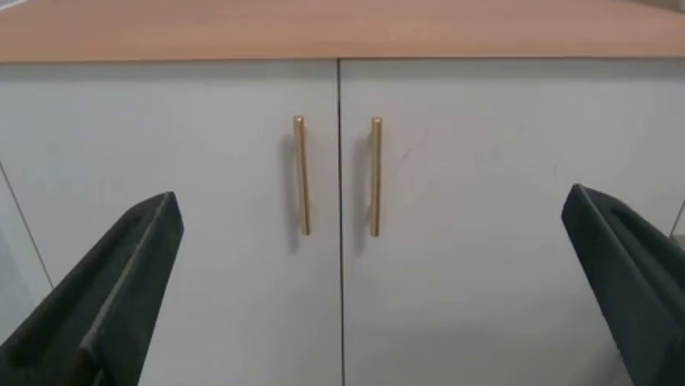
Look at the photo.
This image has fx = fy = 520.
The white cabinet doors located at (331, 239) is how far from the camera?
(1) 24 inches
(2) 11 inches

1

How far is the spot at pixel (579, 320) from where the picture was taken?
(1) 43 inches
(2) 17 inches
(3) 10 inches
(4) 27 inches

4

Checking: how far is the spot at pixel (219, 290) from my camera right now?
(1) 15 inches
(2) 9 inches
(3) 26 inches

3

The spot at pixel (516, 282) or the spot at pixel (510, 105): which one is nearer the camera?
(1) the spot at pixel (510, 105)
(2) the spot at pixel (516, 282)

1

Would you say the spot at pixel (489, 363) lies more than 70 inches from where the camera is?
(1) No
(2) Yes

1

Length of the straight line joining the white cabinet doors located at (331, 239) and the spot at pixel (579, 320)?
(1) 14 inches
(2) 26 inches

1

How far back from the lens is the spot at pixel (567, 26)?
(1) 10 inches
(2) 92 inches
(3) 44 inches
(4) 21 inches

4

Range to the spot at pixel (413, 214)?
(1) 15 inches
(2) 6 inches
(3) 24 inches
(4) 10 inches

3

